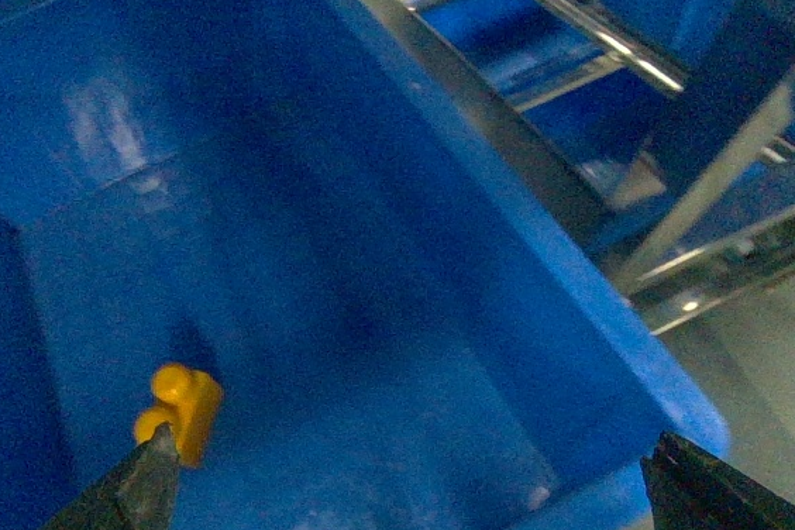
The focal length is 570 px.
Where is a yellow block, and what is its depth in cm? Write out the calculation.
Location: (182, 410)
Endpoints: (154, 403), (212, 425)
Apparent size = sqrt((212 - 154)^2 + (425 - 403)^2) = 62 px
Physical size ≈ 4.4 cm
Distance = focal length * physical size / apparent size = 570 * 4.4 / 62 = 40.5 cm
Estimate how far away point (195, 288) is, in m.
0.486
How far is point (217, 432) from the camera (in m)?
0.421
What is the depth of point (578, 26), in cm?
65.8
